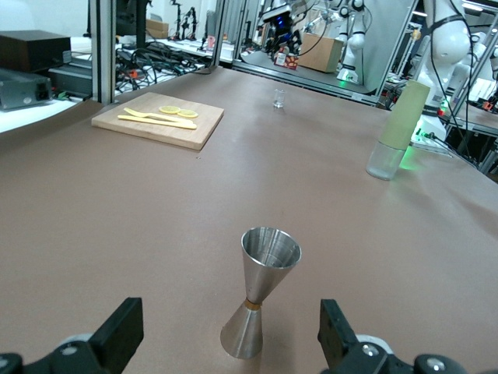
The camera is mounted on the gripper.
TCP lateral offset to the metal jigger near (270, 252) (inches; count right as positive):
+1
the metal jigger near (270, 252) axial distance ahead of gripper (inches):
3
